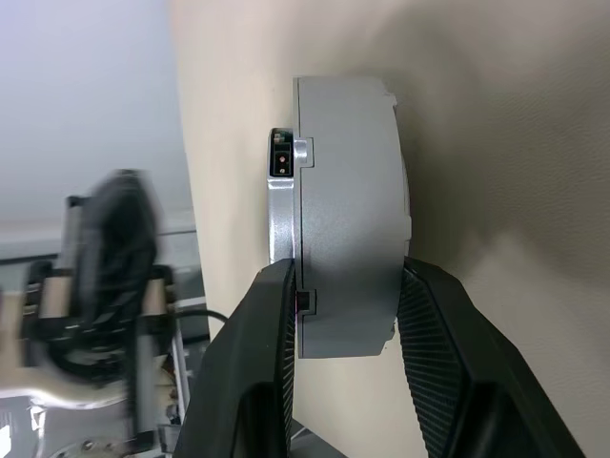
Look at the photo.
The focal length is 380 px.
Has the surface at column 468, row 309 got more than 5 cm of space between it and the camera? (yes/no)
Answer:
Yes.
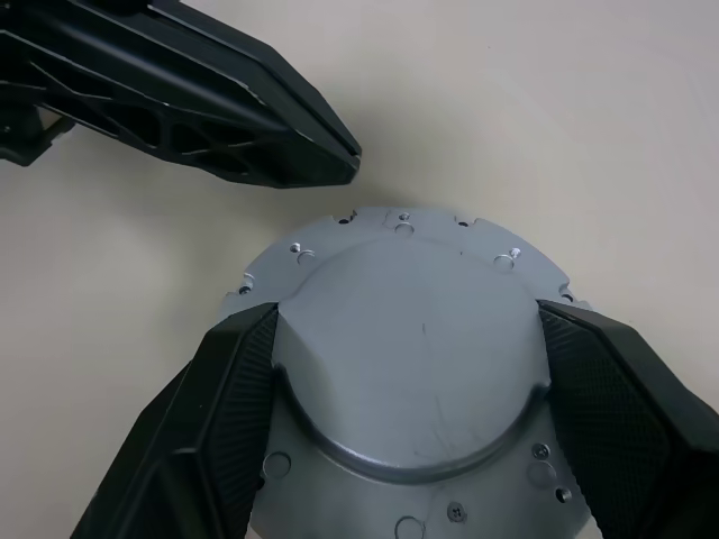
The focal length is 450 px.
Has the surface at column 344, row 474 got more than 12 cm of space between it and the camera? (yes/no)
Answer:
No.
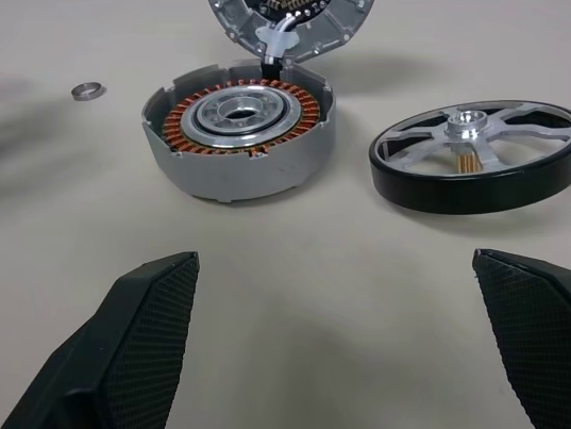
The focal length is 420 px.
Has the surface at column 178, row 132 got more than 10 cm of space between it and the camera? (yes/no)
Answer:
Yes.
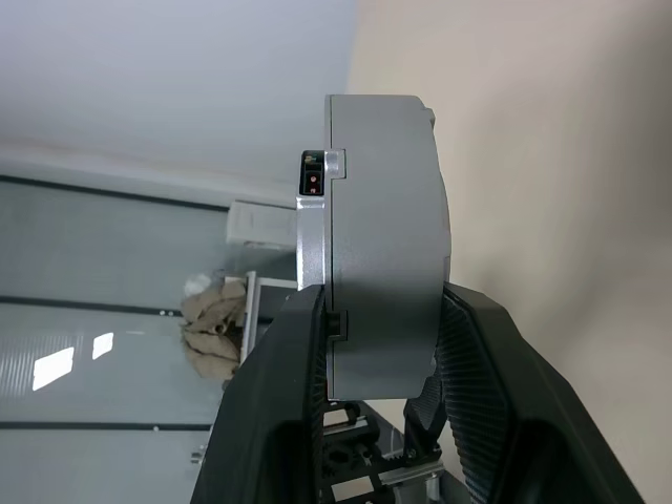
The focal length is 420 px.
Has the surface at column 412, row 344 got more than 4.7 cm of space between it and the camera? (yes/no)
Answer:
Yes.
